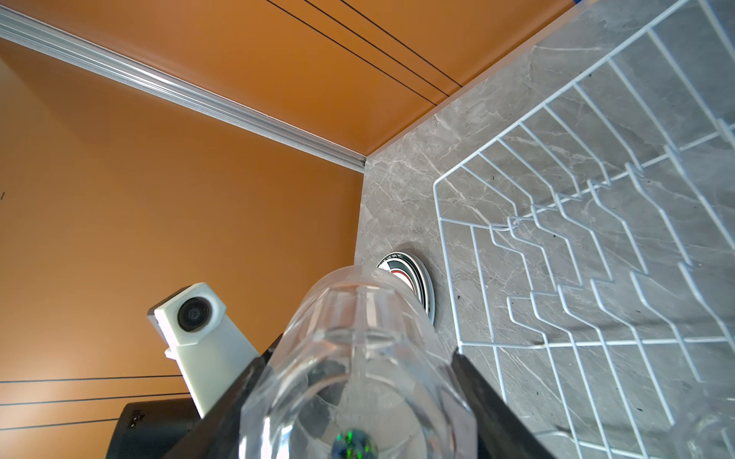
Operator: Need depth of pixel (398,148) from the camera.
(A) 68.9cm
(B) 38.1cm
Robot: A
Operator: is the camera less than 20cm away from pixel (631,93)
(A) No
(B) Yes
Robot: A
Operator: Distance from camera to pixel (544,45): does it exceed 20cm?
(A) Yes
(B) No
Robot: A
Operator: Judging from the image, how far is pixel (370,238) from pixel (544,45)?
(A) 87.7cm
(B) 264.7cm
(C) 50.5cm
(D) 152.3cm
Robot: C
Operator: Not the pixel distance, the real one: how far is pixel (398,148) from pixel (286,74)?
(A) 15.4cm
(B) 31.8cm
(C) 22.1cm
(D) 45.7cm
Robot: B
